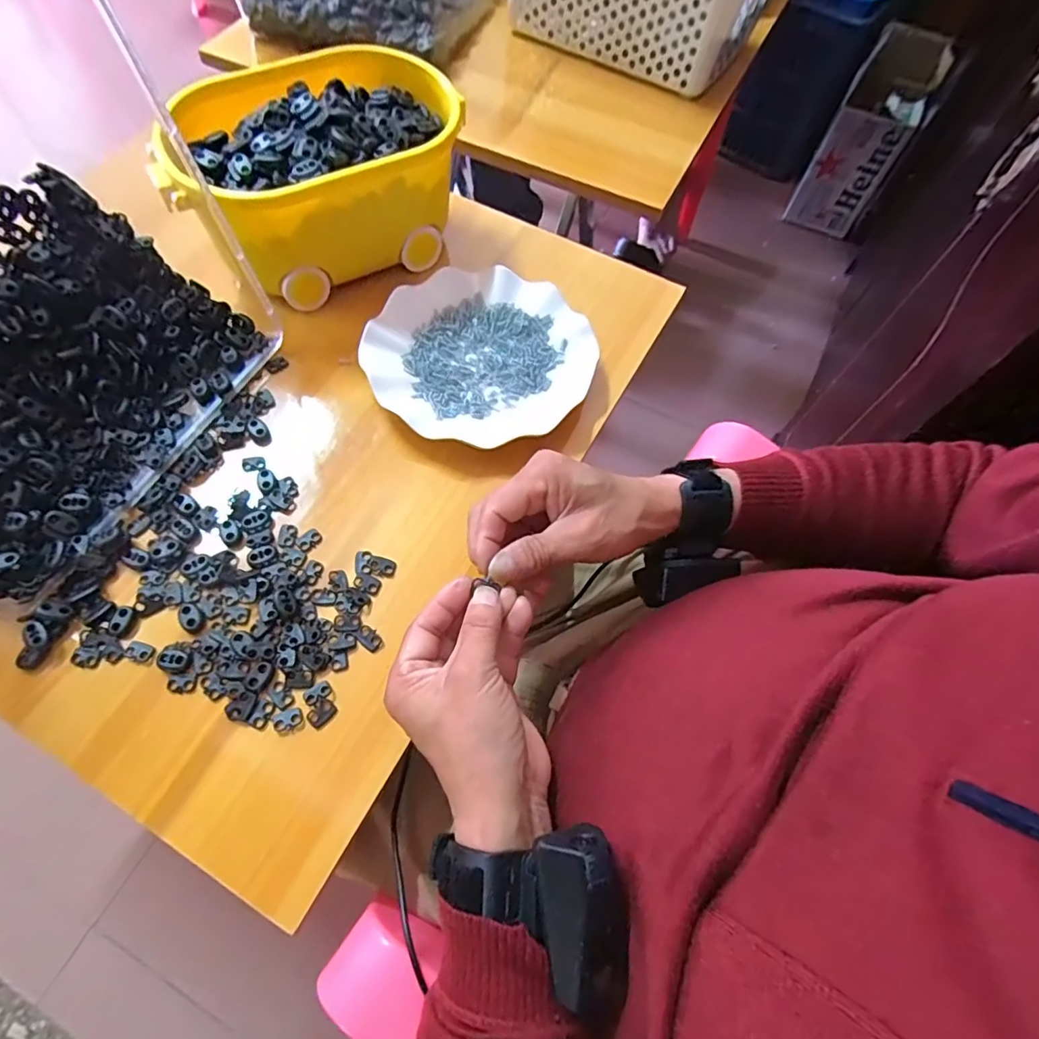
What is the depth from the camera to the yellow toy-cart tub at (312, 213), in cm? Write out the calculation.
Opposite edges: (148, 173), (449, 173)
True size parallel to the image plane ≈ 25.9 cm
Size in pixels = 449 − 148 = 301 px
Focal length ≈ 530 px
Depth = focal length × true size ÷ size in pixels = 530 × 25.9 ÷ 301 = 45.6 cm
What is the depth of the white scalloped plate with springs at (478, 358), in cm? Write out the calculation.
Opposite edges: (357, 357), (600, 357)
True size parallel to the image plane ≈ 20.2 cm
Size in pixels = 600 − 357 = 243 px
Depth = focal length × true size ÷ size in pixels = 530 × 20.2 ÷ 243 = 44.1 cm
